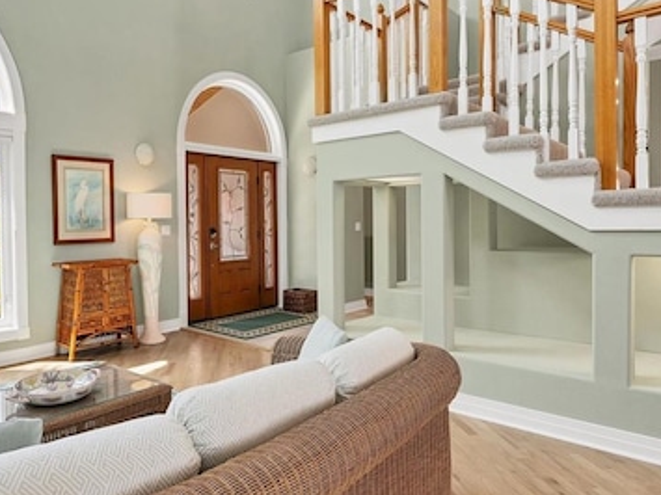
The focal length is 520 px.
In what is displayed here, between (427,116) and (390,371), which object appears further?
(427,116)

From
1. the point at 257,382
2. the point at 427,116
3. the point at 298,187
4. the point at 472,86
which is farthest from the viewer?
the point at 298,187

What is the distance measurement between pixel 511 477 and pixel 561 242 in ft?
8.53

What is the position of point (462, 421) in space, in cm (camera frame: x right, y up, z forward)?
(73, -100, 319)

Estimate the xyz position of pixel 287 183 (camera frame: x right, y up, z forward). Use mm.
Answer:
(-604, 853, 6904)

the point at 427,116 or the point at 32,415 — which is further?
the point at 427,116

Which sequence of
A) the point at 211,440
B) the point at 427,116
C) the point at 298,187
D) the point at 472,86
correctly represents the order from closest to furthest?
the point at 211,440
the point at 427,116
the point at 472,86
the point at 298,187

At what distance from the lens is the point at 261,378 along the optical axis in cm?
135

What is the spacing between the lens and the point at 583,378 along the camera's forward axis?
302 cm

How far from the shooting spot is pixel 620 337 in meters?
2.90

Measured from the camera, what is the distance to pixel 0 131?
3.84 meters

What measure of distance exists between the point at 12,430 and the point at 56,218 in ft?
12.3

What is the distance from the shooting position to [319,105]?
381 cm

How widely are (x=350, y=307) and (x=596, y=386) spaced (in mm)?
4082

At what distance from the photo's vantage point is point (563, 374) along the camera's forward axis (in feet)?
10.1

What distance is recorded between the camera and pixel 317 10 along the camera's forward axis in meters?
3.75

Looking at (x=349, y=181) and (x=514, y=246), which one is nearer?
(x=349, y=181)

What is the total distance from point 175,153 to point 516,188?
11.7ft

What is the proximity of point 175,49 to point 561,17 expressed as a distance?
11.7 feet

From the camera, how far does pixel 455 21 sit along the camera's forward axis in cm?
575

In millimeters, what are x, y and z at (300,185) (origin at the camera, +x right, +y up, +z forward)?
(-428, 817, 6844)

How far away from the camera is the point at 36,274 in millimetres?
4138

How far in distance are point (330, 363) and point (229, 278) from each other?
491 centimetres
